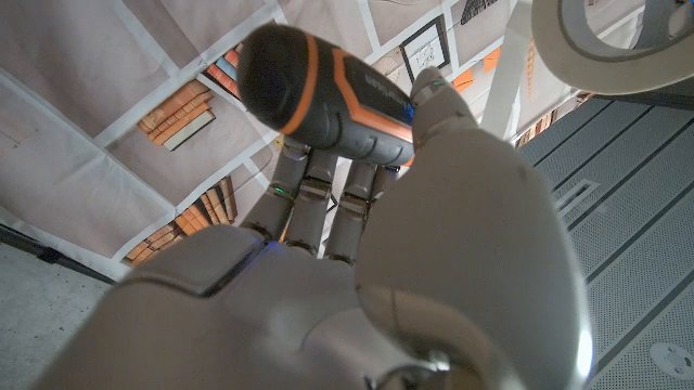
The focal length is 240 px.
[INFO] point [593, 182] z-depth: 185.5 centimeters
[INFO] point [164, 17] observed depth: 35.3 centimeters
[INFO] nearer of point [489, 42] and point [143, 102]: point [143, 102]
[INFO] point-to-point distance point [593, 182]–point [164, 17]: 266.5 centimeters
